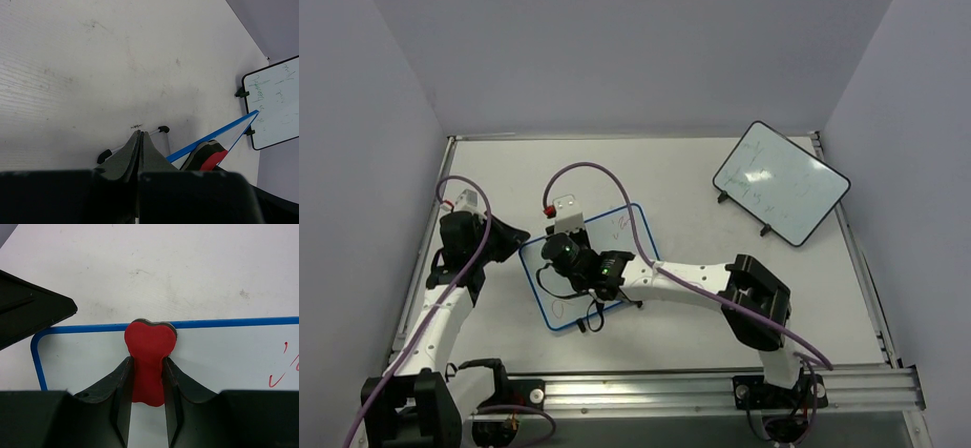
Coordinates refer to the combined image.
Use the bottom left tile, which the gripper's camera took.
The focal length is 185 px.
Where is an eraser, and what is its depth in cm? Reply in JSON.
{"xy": [149, 340], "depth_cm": 13.5}
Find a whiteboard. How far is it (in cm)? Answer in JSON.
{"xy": [224, 359], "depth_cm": 15.4}
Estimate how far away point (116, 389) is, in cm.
8.2
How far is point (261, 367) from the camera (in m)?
0.157
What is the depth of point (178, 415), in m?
0.064
